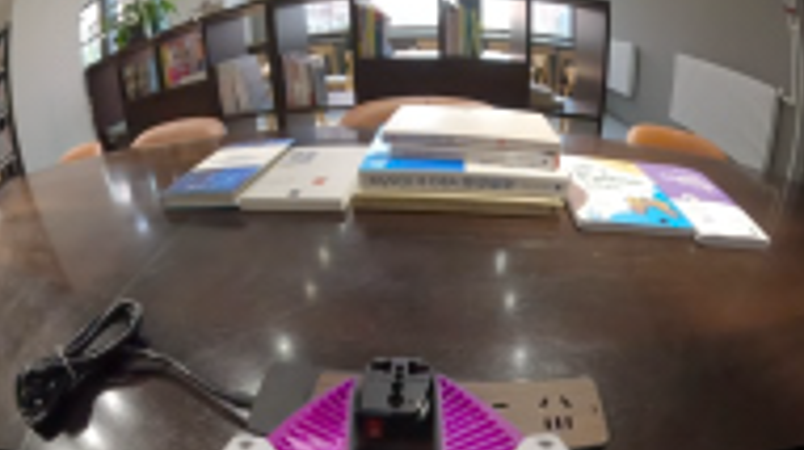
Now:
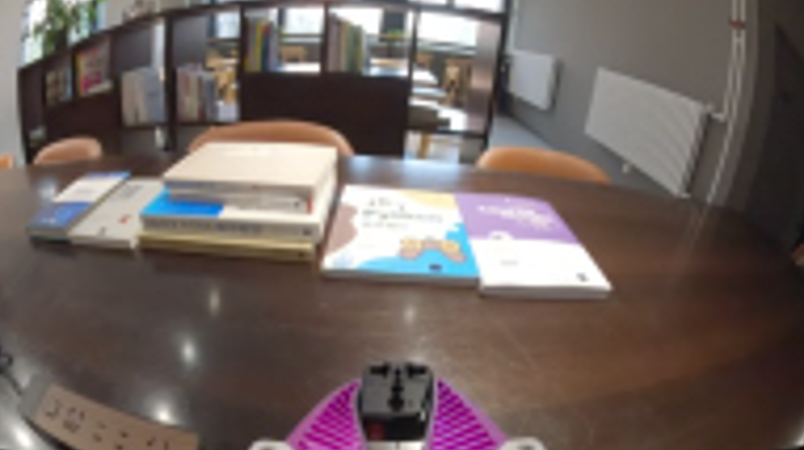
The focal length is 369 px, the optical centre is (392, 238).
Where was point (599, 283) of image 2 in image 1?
[762, 237]
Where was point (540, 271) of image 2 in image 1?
[727, 226]
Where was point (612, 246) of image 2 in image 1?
[753, 211]
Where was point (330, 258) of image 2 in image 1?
[582, 212]
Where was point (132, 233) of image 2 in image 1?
[343, 192]
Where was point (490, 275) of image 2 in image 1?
[702, 227]
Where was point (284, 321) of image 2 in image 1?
[573, 269]
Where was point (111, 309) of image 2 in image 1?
[354, 272]
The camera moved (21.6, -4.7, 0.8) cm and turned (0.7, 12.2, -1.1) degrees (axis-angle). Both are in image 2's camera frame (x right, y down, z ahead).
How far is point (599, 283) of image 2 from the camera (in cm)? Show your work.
Same point in image 1: (762, 237)
Lens distortion: too large to triangulate
Depth: about 43.7 cm
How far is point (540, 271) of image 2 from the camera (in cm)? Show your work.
Same point in image 1: (727, 226)
Lens distortion: too large to triangulate
Depth: about 45.3 cm
